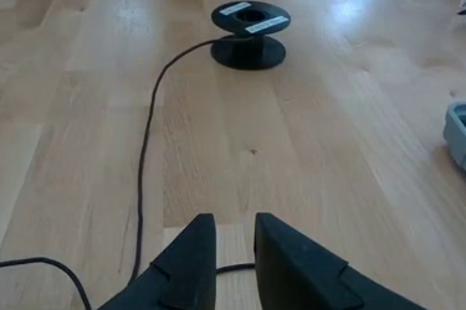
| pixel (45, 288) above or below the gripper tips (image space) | below |
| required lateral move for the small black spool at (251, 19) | right |
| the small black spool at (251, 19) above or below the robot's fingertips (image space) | above |
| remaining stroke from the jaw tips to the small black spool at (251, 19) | 278 mm |
